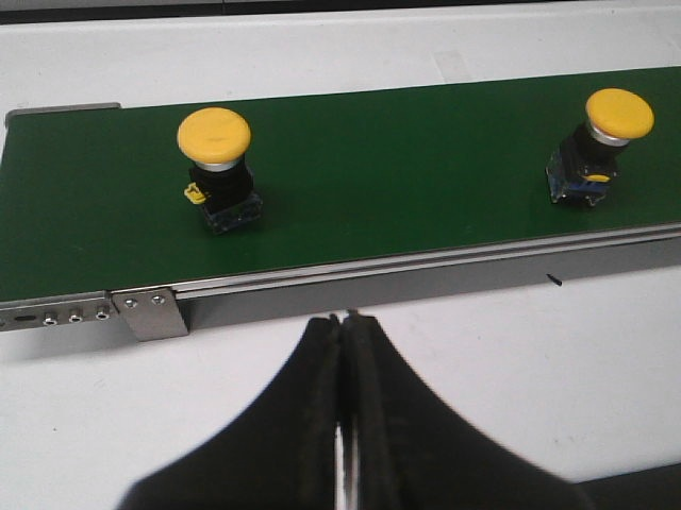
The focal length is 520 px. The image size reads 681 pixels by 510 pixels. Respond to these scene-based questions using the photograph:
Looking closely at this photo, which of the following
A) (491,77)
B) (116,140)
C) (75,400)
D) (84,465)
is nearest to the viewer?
(84,465)

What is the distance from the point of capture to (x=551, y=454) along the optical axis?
33.8cm

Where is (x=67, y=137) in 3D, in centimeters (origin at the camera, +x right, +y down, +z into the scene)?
(-19.0, -6.5, 36.6)

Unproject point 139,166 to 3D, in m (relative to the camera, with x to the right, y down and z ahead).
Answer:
(-0.137, -0.044, 0.356)

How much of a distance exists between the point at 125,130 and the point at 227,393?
0.648 ft

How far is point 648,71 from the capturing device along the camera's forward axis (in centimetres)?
44.2

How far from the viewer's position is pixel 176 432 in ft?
1.08

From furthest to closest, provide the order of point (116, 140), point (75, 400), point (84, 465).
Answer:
point (116, 140) → point (75, 400) → point (84, 465)

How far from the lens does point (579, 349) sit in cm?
37.9

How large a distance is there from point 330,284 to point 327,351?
0.29 meters

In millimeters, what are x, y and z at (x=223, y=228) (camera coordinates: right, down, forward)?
(-74, -2, 327)

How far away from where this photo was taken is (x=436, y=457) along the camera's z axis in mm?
65

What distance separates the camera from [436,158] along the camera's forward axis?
0.38 m

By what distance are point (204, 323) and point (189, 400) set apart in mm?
53

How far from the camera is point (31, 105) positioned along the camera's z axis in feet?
1.55

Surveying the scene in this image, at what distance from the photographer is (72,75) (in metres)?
0.50

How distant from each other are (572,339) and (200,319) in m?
0.27

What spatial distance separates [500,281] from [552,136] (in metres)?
0.12

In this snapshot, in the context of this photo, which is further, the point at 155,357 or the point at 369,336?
the point at 155,357

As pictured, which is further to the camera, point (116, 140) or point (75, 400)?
point (116, 140)

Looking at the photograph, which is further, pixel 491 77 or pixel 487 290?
pixel 491 77

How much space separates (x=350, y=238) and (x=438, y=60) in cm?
29.4

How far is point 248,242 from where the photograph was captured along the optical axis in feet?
1.08
